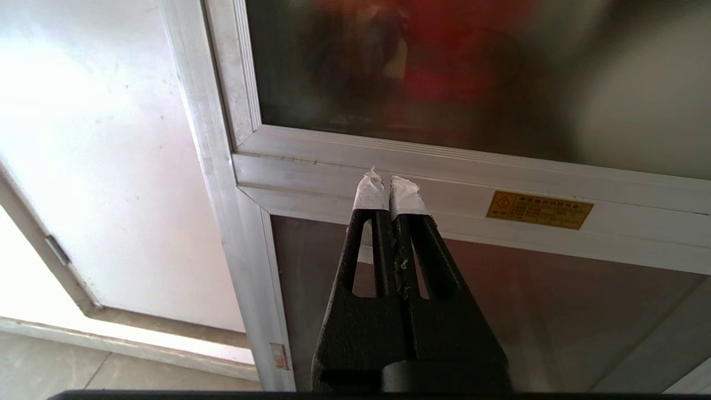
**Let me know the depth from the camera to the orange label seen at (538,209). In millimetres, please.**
About 348mm

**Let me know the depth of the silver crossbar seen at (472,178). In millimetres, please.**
About 343mm

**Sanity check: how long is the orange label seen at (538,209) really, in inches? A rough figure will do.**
About 4in

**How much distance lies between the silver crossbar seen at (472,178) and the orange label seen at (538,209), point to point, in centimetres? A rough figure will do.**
About 7cm

